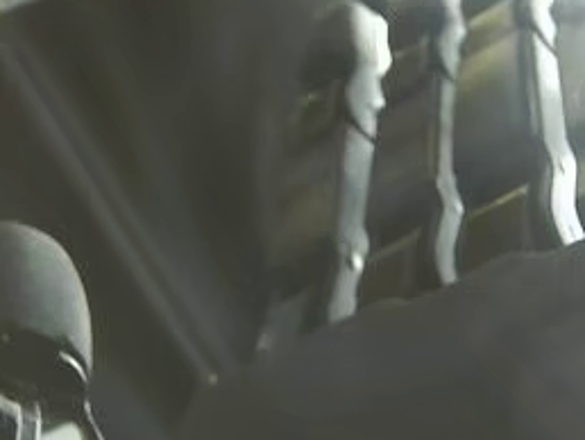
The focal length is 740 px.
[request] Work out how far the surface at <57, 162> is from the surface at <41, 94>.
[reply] Approx. 3.3 inches
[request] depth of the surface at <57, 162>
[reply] Approx. 34.9 inches
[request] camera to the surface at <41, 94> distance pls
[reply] Approx. 35.2 inches
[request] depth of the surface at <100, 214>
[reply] Approx. 34.7 inches
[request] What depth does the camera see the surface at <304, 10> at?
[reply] Approx. 35.3 inches
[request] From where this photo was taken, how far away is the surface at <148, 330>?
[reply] Approx. 34.2 inches
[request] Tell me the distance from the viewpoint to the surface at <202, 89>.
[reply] Approx. 35.2 inches
